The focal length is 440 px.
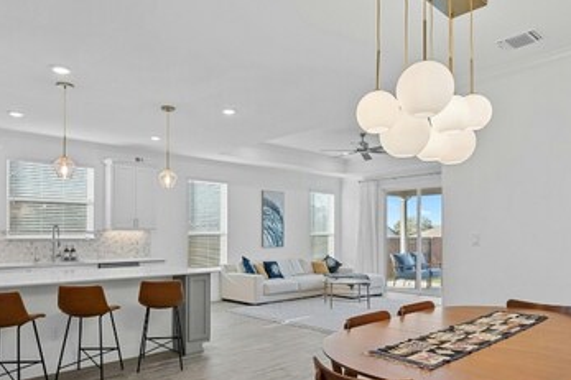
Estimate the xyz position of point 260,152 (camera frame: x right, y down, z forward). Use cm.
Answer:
(-49, -69, 860)

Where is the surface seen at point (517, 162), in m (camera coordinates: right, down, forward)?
(2.02, -0.22, 3.96)

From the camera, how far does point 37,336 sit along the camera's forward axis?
3.64 metres

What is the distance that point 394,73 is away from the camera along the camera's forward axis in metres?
4.34

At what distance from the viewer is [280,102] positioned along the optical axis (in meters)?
5.18

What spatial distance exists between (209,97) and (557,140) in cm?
336

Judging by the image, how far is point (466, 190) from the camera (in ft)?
14.0

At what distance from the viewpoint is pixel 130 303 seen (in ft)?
14.7

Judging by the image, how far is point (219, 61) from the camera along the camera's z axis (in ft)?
13.0

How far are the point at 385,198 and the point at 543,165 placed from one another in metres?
6.81

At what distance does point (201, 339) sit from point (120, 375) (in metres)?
1.00

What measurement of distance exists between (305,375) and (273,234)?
5.76 metres

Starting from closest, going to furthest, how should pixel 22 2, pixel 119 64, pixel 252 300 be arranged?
pixel 22 2
pixel 119 64
pixel 252 300

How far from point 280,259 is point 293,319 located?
318cm

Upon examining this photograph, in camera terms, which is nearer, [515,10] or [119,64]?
[515,10]

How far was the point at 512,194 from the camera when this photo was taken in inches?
156

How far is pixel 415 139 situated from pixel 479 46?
6.08 feet

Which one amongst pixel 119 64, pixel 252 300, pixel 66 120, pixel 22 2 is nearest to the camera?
pixel 22 2

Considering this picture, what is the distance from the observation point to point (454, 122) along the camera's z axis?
2.44 metres

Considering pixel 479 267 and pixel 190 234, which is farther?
pixel 190 234

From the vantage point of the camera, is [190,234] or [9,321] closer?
[9,321]

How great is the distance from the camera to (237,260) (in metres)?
8.83

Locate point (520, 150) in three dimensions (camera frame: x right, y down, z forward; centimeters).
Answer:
(203, -32, 395)
